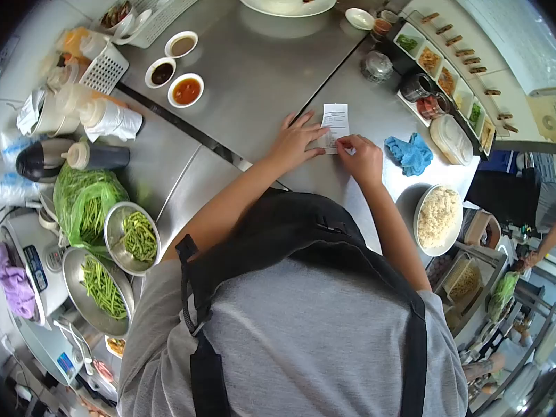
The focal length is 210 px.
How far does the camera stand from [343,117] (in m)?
0.448

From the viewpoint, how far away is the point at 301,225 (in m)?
0.279

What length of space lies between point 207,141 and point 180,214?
0.177m

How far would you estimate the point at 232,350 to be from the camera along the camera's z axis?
137 millimetres

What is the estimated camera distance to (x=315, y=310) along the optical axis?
6.57 inches

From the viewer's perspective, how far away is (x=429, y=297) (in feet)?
0.841

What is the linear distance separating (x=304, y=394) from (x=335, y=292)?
0.095 metres

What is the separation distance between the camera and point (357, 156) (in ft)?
1.262

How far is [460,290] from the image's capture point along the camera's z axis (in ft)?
2.805

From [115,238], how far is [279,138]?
45.9cm

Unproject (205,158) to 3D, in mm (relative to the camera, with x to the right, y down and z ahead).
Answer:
(-160, -110, 444)

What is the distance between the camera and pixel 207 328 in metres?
0.152

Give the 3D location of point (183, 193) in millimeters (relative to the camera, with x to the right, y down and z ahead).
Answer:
(-214, -36, 453)

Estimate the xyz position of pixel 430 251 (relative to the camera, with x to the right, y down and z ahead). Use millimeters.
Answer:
(423, 113, 473)

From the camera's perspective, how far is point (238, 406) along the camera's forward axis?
0.331 feet
